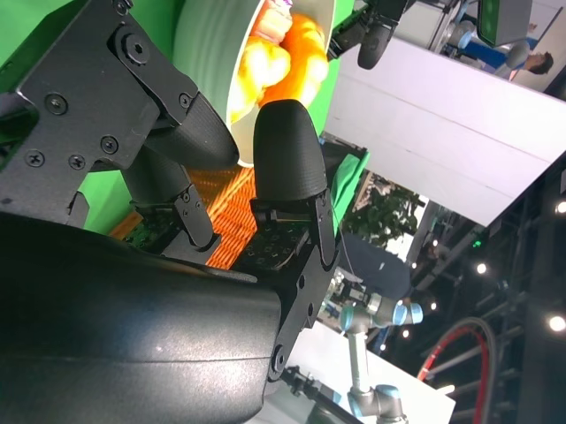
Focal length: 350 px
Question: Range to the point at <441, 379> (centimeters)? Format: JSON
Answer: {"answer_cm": 499.2}

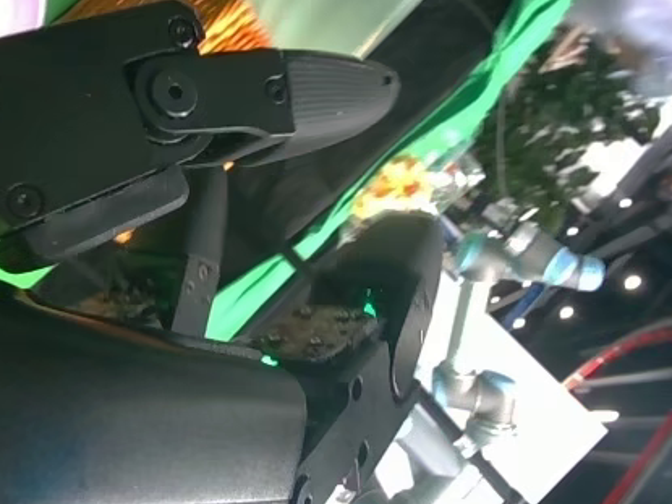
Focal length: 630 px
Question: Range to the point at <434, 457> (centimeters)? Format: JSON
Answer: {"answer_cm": 167.6}

